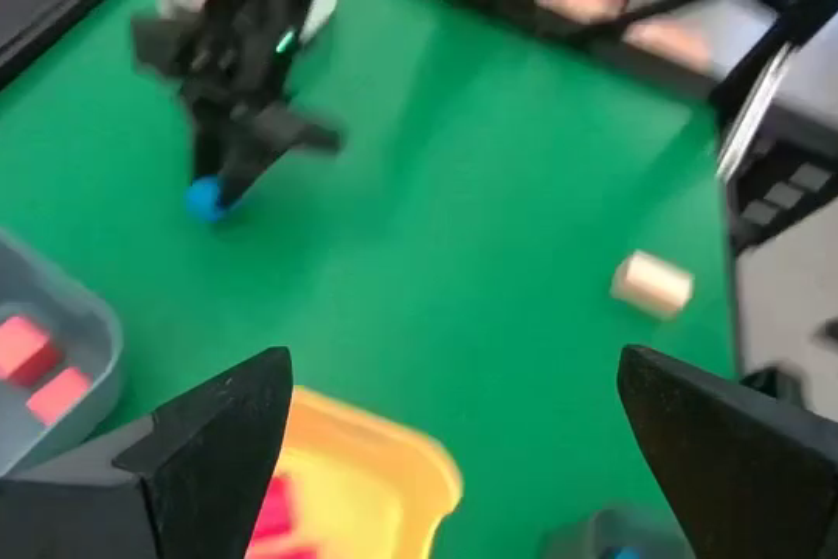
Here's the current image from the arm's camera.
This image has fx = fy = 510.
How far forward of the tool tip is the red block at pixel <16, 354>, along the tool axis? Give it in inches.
6.9
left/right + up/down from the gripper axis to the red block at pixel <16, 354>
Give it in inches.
left 9.9 and down 3.5
